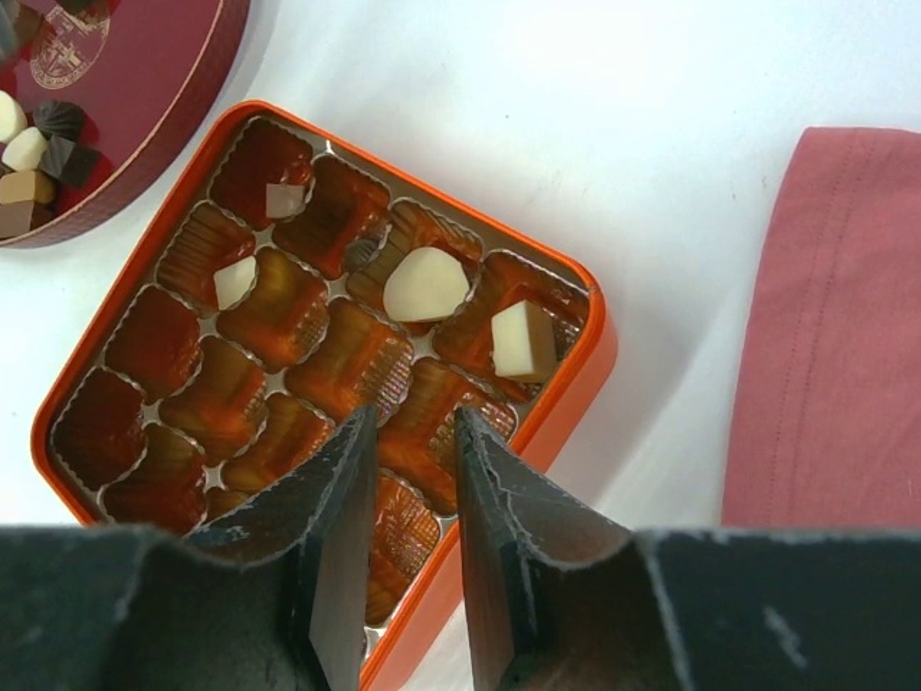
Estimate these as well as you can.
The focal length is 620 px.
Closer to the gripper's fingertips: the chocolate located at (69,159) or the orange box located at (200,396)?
The orange box
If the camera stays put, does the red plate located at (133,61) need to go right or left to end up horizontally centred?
Right
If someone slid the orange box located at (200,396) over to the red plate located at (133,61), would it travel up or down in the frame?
Up
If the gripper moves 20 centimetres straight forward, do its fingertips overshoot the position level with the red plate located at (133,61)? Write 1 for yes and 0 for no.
0
